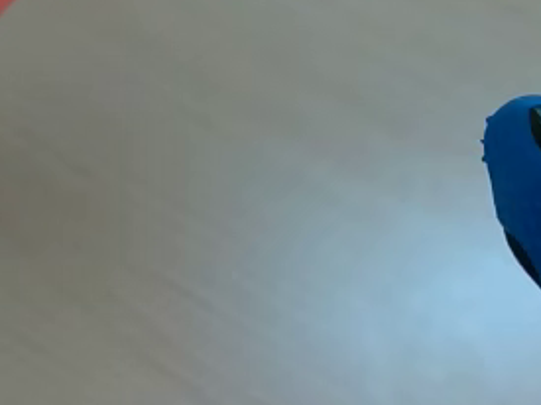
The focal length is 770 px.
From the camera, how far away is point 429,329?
0.315 meters

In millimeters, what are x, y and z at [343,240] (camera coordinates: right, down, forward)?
(30, 15, 326)

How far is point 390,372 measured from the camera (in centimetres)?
30.7

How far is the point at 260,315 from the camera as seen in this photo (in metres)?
0.310

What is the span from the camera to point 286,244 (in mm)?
322

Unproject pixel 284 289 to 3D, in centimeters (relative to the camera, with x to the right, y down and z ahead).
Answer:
(0.5, 3.4, 31.5)

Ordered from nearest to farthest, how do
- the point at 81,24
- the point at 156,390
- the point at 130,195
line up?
the point at 156,390 < the point at 130,195 < the point at 81,24

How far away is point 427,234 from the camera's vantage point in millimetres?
331

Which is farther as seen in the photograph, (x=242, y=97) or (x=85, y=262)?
(x=242, y=97)

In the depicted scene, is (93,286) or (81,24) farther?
(81,24)

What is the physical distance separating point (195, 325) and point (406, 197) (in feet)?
0.345

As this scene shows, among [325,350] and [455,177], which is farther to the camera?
[455,177]

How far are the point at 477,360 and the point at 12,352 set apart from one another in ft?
0.584

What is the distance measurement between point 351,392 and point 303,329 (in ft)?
0.095

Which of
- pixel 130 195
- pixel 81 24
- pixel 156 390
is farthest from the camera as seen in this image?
pixel 81 24

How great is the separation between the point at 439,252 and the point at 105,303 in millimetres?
138

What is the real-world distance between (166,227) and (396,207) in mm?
98

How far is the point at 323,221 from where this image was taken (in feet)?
1.076

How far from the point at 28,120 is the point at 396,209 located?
163mm

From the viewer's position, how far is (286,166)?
0.336 metres

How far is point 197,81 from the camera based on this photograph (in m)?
0.348

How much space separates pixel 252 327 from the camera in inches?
12.11

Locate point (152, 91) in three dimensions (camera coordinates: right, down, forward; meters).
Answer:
(-0.053, -0.050, 0.343)
